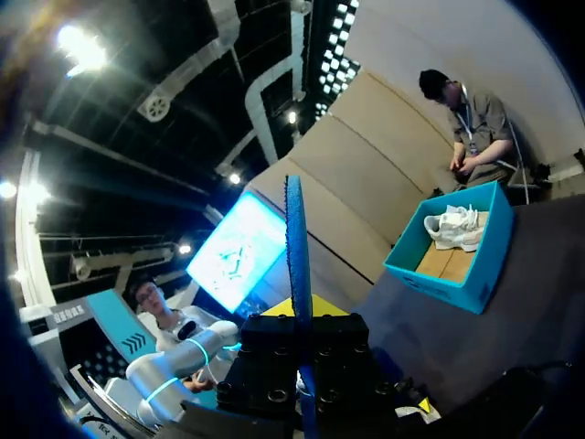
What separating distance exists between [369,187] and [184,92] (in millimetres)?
4325

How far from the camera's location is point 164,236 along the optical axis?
5132 millimetres

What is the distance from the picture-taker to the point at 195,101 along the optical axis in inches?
129.12

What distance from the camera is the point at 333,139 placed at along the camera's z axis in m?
2.217

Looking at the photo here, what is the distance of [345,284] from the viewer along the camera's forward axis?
1.960 m

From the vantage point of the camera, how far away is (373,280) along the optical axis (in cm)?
195.2

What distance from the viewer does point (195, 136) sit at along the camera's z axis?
13.225 feet

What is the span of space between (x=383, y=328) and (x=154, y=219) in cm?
636.9

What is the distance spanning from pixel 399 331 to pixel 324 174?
1.998m

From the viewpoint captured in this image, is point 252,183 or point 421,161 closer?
point 252,183

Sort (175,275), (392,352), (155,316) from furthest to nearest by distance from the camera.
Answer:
(175,275) → (155,316) → (392,352)

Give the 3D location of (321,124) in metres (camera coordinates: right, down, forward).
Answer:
(0.200, -1.267, 2.211)

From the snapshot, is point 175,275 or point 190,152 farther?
point 175,275

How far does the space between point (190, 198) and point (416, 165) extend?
5919 millimetres

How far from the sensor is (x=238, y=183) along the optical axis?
5.947 m

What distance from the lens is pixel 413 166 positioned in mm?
2130

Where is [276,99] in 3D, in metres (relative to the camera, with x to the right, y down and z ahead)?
(-0.832, -3.594, 4.641)

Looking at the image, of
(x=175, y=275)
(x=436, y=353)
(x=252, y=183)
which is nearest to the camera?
(x=436, y=353)

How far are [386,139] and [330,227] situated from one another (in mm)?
1341

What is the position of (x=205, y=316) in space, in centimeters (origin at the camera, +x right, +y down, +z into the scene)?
(-58.2, 53.5, 91.8)

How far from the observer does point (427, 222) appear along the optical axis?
56.5 cm

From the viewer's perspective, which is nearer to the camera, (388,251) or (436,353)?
(436,353)

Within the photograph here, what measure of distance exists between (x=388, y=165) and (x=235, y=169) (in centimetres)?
484.9
